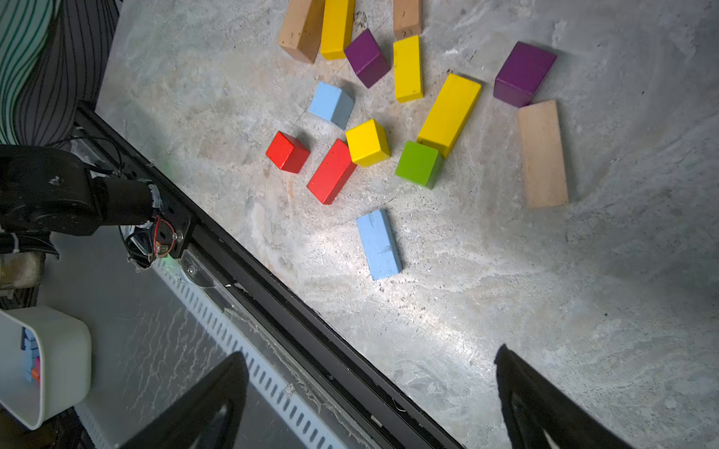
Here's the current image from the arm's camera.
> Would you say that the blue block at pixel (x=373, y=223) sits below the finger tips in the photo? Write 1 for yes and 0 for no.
0
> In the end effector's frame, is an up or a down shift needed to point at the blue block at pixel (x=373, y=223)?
Down
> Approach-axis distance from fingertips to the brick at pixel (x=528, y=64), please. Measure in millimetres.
About 153 mm
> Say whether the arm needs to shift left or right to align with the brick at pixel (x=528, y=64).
Right
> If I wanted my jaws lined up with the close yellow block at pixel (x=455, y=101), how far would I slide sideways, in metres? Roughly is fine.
Right: 0.08 m
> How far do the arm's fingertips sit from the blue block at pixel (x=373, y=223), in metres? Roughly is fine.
About 0.16 m
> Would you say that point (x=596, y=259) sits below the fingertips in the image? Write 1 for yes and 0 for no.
0
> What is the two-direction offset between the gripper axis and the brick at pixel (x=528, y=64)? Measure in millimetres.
Right: 118 mm, up: 102 mm
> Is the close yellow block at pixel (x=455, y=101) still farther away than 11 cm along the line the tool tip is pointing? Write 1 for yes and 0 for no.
1
